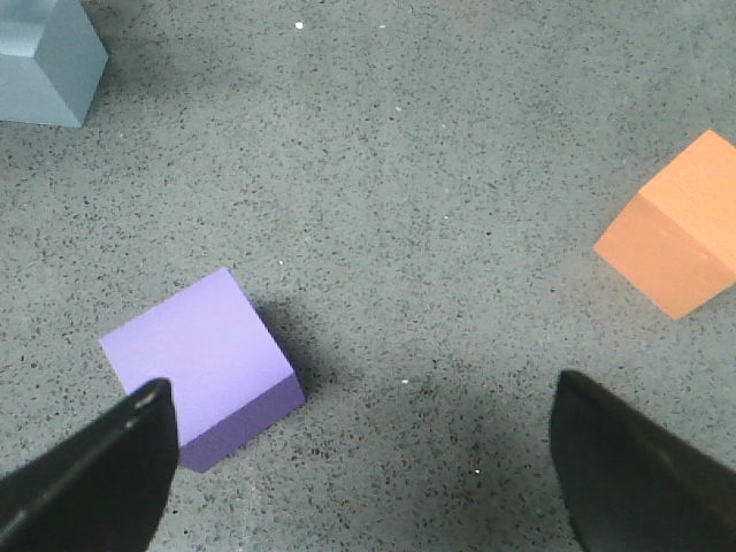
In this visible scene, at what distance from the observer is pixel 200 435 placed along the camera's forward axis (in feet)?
0.746

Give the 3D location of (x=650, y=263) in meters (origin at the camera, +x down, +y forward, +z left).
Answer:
(0.001, 0.300, -0.150)

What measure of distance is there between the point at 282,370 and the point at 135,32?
0.285 m

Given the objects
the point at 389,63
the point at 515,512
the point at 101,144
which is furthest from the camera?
the point at 389,63

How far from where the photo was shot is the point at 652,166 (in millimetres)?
355

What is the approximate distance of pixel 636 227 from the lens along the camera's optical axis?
0.292 m

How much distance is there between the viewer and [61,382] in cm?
29.1

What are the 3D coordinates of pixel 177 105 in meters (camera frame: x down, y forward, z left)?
(-0.102, 0.368, 0.121)

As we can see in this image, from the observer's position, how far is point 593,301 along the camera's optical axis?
316mm

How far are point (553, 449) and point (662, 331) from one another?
0.229m

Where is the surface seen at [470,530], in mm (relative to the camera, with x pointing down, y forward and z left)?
(125, 266, -50)

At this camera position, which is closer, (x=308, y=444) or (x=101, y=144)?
(x=308, y=444)

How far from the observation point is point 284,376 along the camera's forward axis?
23.7 cm

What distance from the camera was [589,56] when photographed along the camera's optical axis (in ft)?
1.291

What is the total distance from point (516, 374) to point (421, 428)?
5.8 cm

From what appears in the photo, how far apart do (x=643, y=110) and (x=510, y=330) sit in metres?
0.183

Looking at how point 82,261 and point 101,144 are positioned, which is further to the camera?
point 101,144

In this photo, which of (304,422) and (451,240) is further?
(451,240)

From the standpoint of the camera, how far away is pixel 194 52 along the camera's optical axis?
38.7cm

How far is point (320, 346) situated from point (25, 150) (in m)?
0.222

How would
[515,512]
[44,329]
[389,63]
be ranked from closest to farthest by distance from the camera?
1. [515,512]
2. [44,329]
3. [389,63]

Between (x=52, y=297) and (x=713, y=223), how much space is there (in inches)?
13.34

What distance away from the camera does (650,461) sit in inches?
3.27
